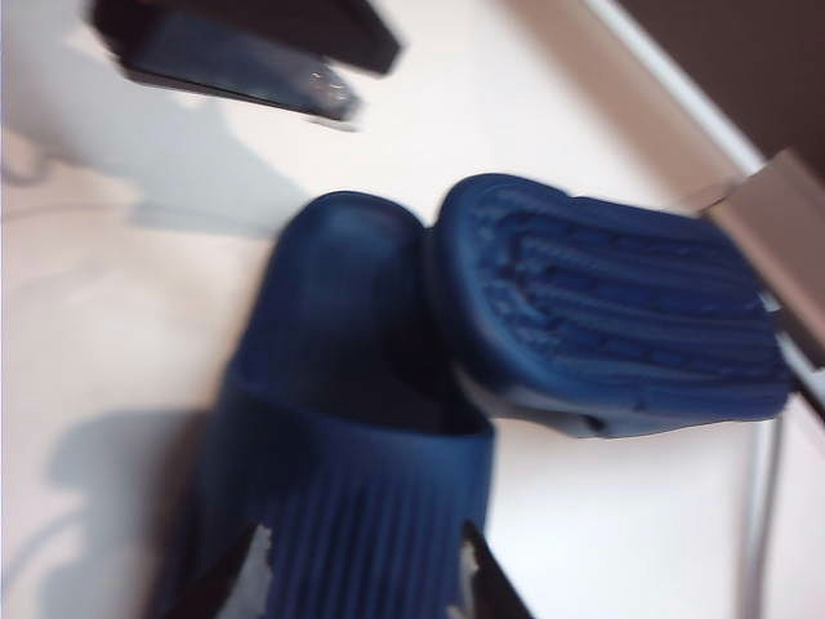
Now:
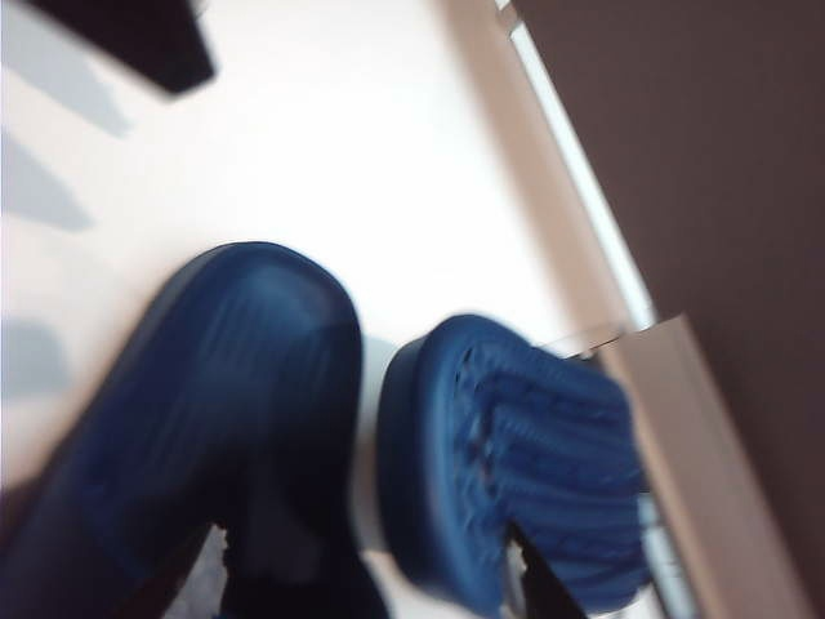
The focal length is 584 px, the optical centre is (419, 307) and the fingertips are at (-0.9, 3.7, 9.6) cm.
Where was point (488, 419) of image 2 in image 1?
[516, 247]
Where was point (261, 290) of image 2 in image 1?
[341, 231]
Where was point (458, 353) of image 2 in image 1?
[471, 199]
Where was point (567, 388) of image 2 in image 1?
[628, 227]
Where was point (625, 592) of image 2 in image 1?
[761, 398]
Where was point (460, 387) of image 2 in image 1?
[478, 224]
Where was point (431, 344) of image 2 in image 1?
[449, 200]
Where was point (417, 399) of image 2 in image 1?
[442, 240]
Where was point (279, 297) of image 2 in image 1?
[358, 232]
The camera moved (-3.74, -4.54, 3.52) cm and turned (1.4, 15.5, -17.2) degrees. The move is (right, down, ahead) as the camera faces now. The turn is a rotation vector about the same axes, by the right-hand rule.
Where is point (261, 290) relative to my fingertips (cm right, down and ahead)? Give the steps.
In image 1: (341, 231)
Lens distortion: small
With the camera's turn undone = (341, 231) rotated by (-1.4, -15.5, 17.2) degrees = (200, 195)
Shift in y = 195 - 290 = -95 px
Pixels from centre = 195 - 307 = -112 px
Depth = (focal length · move down - pixels from centre · move ahead) / shift = (584 · (-4.54) - (-112) · 3.52) / (-95) = (-2651.36 - (-394.24)) / (-95) = -2257.12 / (-95) = 23.8 cm
Right of the camera = (x - centre x) · depth / focal length = (261 - 419) · 23.8 / 584 = -6.4 cm
Down from the camera = (y - centre y) · depth / focal length = (290 - 307) · 23.8 / 584 = -0.7 cm
From the fingertips = (right, down, depth) - fingertips = (-6.4, -0.7, 23.8) - (-0.9, 3.7, 9.6) = (-5.5, -4.4, 14.2) cm
Between the fingers? no
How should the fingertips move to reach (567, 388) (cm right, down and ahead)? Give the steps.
In image 1: (628, 227)
Lens distortion: small
With the camera's turn undone = (628, 227) rotated by (-1.4, -15.5, 17.2) degrees = (475, 284)
Shift in y = 284 - 388 = -104 px
Pixels from centre = 284 - 307 = -23 px
Depth = (focal length · move down - pixels from centre · move ahead) / shift = (584 · (-4.54) - (-23) · 3.52) / (-104) = (-2651.36 - (-80.96)) / (-104) = -2570.4 / (-104) = 24.7 cm
Right of the camera = (x - centre x) · depth / focal length = (567 - 419) · 24.7 / 584 = 6.3 cm
Down from the camera = (y - centre y) · depth / focal length = (388 - 307) · 24.7 / 584 = 3.4 cm
From the fingertips = (right, down, depth) - fingertips = (6.3, 3.4, 24.7) - (-0.9, 3.7, 9.6) = (7.2, -0.3, 15.1) cm
Between the fingers? no
